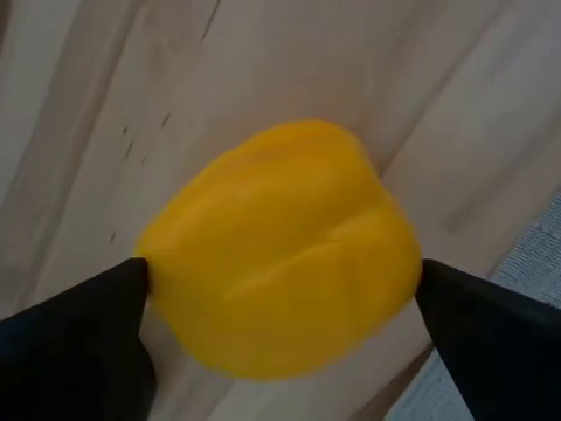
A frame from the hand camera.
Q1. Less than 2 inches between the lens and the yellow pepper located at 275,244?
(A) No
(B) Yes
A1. (A) No

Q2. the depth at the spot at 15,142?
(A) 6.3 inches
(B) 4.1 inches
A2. (A) 6.3 inches

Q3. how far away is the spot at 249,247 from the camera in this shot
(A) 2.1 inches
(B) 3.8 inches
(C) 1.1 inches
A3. (B) 3.8 inches

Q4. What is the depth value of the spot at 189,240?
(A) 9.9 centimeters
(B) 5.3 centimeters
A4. (A) 9.9 centimeters

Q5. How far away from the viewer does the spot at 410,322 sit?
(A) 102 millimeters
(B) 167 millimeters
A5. (B) 167 millimeters

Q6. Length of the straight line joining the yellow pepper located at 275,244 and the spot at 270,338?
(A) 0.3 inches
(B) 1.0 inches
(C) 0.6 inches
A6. (B) 1.0 inches

